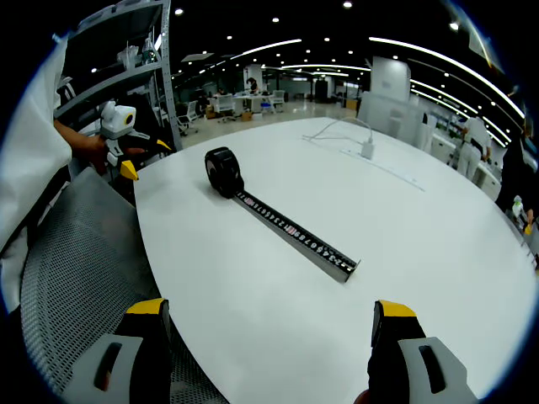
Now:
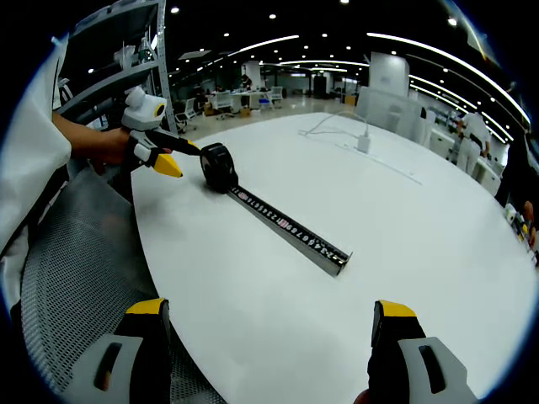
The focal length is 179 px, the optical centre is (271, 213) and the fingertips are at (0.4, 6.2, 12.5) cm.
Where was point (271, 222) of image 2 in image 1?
[279, 229]
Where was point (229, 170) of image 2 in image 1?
[235, 175]
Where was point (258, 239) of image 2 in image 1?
[262, 244]
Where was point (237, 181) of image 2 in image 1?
[242, 186]
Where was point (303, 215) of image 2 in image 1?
[311, 223]
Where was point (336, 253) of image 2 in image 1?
[344, 260]
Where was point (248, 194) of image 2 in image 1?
[255, 200]
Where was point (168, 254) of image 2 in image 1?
[170, 255]
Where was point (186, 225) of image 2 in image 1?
[190, 228]
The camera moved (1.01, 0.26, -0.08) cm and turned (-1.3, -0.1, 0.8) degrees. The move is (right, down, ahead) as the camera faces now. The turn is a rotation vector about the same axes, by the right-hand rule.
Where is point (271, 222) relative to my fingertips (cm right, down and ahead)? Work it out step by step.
In image 1: (279, 229)
Lens distortion: small
Without the rotation = (279, 229) rotated by (1.3, 0.1, -0.8) degrees = (279, 225)
Disparity in x = 279 − 271 = 8 px, too small to triangulate
Depth ≈ 25.2 cm
Right of the camera = (x − centre x) × depth ÷ focal length = (271 − 271) × 25.2 ÷ 179 = 0.0 cm
Down from the camera = (y − centre y) × depth ÷ focal length = (222 − 213) × 25.2 ÷ 179 = 1.3 cm
Offset = (right, down, depth) − fingertips = (0.0, 1.3, 25.2) − (0.4, 6.2, 12.5) = (-0.4, -4.9, 12.7) cm
Between the fingers? no
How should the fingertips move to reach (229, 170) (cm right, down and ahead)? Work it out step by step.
In image 1: (235, 175)
Lens distortion: small
Without the rotation = (235, 175) rotated by (1.3, 0.1, -0.8) degrees = (235, 171)
Disparity in x = 235 − 229 = 6 px, too small to triangulate
Depth ≈ 30.8 cm
Right of the camera ≈ -7.6 cm
Down from the camera ≈ -7.8 cm
Offset = (right, down, depth) − fingertips = (-7.6, -7.8, 30.8) − (0.4, 6.2, 12.5) = (-8.0, -14.0, 18.3) cm
Between the fingers? no
